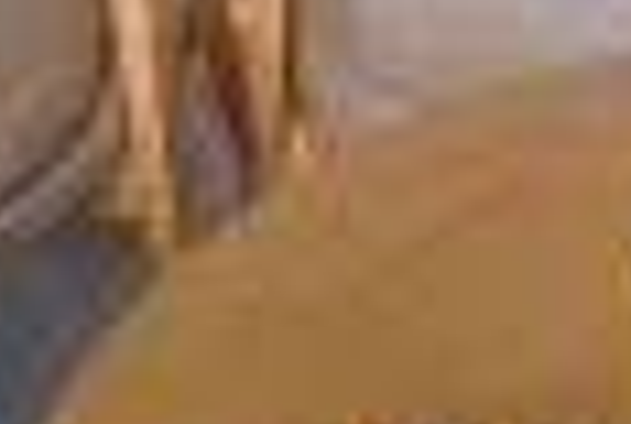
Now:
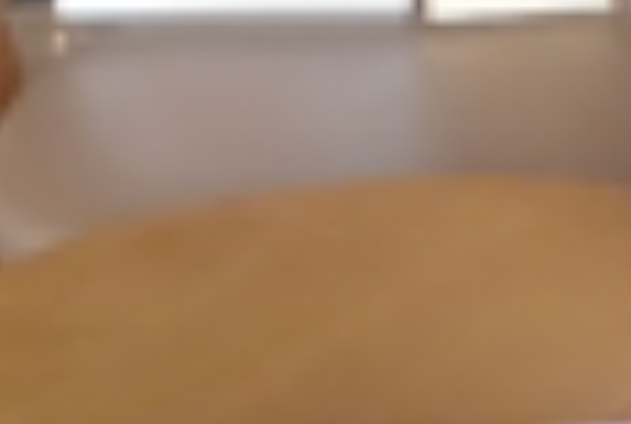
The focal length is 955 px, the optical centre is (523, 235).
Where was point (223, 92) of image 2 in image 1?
[532, 6]
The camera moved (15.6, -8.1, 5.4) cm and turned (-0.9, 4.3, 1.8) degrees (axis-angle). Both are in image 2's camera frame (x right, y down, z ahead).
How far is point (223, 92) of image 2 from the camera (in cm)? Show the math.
In image 1: (532, 6)
Lens distortion: too large to triangulate
Estimated depth ≈ 63.0 cm
